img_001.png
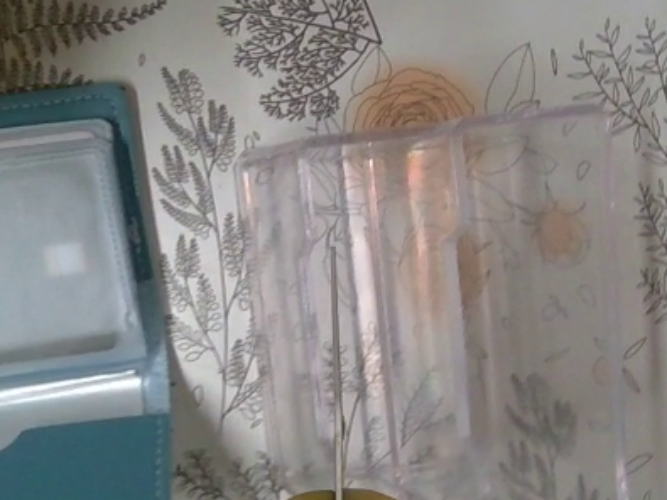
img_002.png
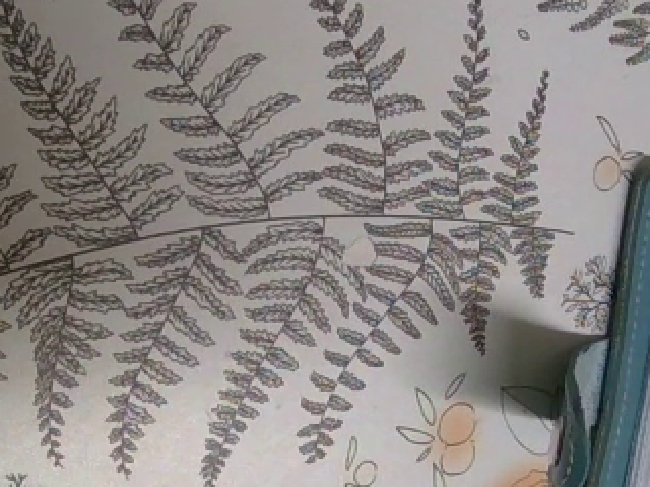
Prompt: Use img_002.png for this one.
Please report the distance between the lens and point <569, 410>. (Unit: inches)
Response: The camera is separated from point <569, 410> by 6.8 inches.

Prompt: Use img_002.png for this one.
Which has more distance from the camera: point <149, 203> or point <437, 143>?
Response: Of point <437, 143> and point <149, 203>, the one with the larger depth is point <437, 143>.

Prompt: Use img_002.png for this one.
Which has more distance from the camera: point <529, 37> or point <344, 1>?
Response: In terms of distance to the camera, between point <344, 1> and point <529, 37> the larger belongs to point <529, 37>.

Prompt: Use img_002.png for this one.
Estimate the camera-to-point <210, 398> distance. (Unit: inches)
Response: Point <210, 398> is at a depth of 5.6 inches.

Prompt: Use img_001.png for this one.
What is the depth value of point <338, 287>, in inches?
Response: Seen from the camera, point <338, 287> lies at a depth of 8.0 inches.

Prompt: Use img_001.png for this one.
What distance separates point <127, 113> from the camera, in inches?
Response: Seen from the camera, point <127, 113> lies at a depth of 7.6 inches.

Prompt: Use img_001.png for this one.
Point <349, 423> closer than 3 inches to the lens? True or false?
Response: false

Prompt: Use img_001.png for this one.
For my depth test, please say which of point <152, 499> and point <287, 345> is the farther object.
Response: Out of point <152, 499> and point <287, 345>, the one further from the camera is point <287, 345>.

